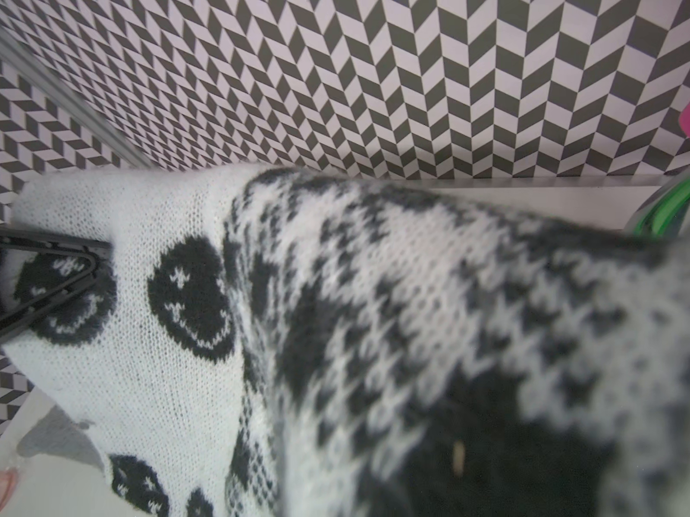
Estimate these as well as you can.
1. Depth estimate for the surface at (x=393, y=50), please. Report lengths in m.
Looks like 0.298 m.
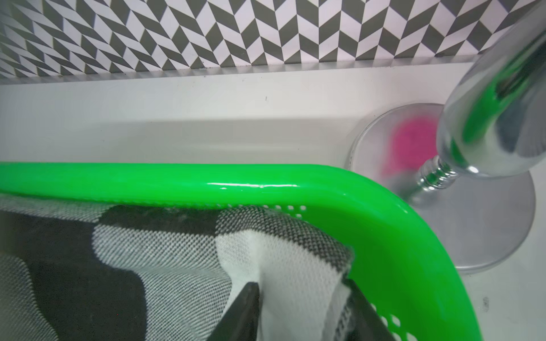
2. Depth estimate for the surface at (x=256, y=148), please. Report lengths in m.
Looks like 0.229 m.
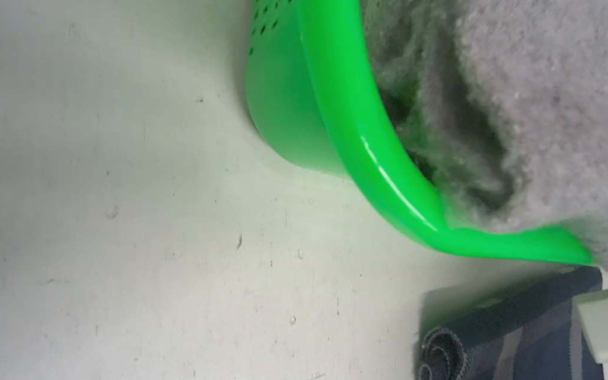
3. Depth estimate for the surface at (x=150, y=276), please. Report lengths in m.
Looks like 0.157 m.
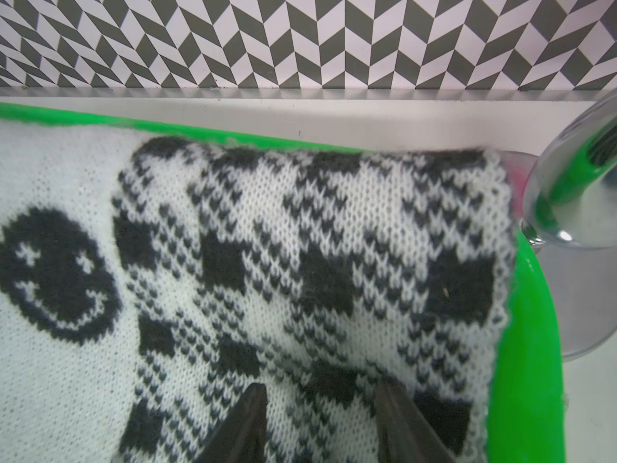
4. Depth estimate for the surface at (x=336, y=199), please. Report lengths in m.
Looks like 0.086 m.
